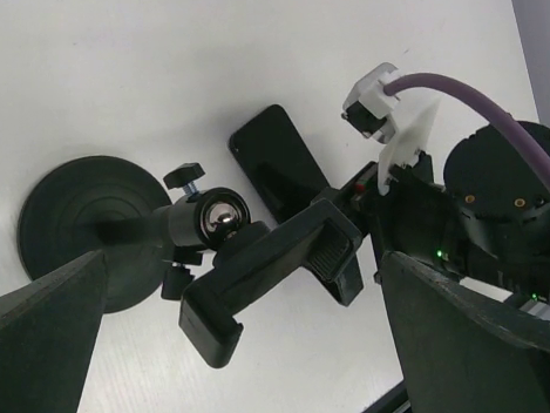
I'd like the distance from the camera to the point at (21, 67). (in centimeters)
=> 30.2
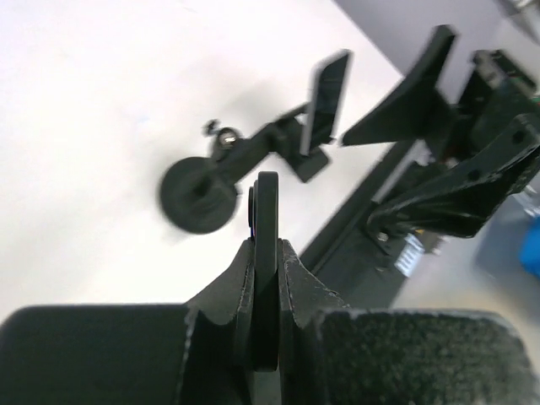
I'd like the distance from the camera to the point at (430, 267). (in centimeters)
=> 58.8
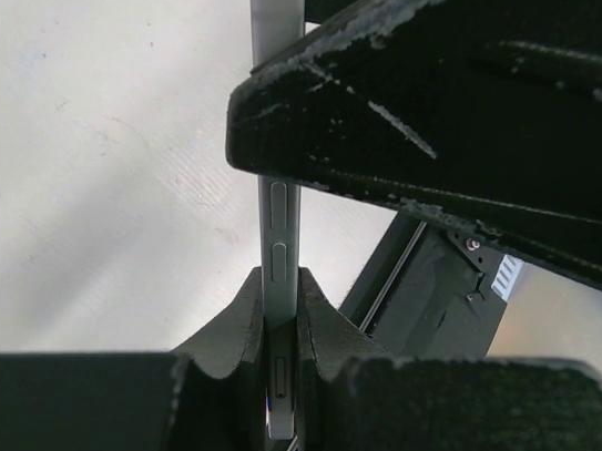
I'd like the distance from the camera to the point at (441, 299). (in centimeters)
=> 43.7
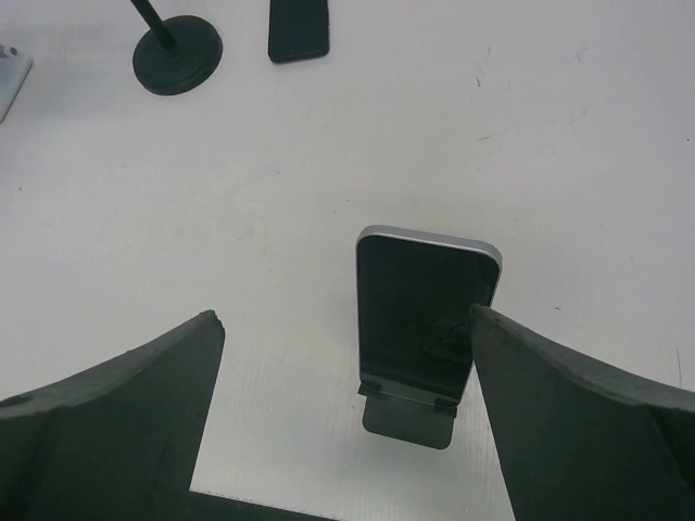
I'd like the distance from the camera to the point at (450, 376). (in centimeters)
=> 26.8
